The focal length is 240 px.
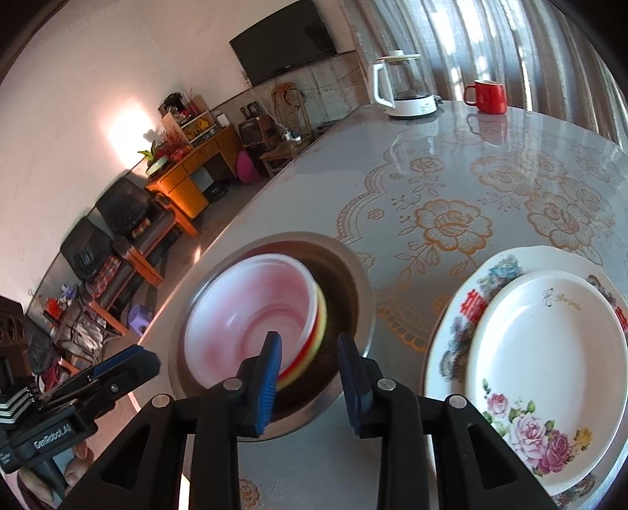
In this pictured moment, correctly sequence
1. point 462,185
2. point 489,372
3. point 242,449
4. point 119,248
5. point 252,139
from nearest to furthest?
point 489,372 → point 242,449 → point 462,185 → point 119,248 → point 252,139

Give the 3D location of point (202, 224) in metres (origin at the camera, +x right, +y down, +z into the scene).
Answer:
(-1.163, -0.543, 2.434)

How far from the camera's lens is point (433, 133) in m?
0.369

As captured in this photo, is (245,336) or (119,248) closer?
(245,336)

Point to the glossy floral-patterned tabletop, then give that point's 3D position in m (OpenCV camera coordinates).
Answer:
(491, 165), at (0.273, -0.162, 0.255)

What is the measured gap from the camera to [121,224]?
1.940 metres

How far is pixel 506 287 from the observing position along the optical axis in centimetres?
11.8

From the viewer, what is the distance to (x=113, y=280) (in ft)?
5.647

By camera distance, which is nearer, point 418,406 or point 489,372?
point 418,406

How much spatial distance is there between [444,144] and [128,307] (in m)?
2.848

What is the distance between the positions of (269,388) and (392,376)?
10.8cm

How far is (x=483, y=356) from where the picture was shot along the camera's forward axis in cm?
10.6

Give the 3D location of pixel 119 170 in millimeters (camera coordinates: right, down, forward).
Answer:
(-2181, -1197, 1937)

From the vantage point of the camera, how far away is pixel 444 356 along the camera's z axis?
0.114 m

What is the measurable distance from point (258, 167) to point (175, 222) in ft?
3.537

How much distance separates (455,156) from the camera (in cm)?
29.6

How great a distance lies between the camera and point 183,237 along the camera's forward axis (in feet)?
8.032

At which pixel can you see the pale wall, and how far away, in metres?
(126, 132), 1.848 metres

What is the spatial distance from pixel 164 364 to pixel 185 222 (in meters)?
2.371
